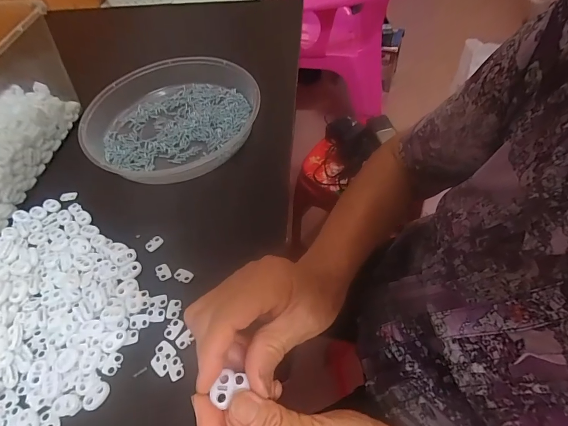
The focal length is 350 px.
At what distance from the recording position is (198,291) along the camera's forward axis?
0.343 metres

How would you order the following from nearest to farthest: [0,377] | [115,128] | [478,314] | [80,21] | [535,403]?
1. [535,403]
2. [478,314]
3. [0,377]
4. [115,128]
5. [80,21]

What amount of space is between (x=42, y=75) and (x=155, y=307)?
487mm

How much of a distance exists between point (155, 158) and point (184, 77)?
16.4 centimetres

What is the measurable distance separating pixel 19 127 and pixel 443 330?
20.68 inches

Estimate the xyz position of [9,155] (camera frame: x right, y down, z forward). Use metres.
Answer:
(-0.315, -0.066, 0.400)

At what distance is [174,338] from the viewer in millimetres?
314

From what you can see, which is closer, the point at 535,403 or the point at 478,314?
the point at 535,403

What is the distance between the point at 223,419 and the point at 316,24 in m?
1.277

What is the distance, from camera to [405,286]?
0.362 m

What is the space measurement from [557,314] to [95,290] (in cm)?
37.5

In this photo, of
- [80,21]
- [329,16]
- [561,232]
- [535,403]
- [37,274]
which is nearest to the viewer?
[561,232]

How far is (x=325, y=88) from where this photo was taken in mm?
1817

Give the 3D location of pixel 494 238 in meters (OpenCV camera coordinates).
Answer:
(0.153, 0.018, 0.253)

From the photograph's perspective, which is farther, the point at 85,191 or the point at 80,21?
the point at 80,21

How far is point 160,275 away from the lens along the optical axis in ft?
1.156

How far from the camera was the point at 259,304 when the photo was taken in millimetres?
219

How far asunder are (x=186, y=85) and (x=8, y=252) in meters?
0.327

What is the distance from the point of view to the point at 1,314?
32.0 centimetres

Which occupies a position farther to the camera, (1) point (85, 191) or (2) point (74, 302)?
(1) point (85, 191)

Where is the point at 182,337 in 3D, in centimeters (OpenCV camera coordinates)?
(-9.1, 11.2, 31.3)

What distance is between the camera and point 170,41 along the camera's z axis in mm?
822

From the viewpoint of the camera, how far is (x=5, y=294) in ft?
1.085
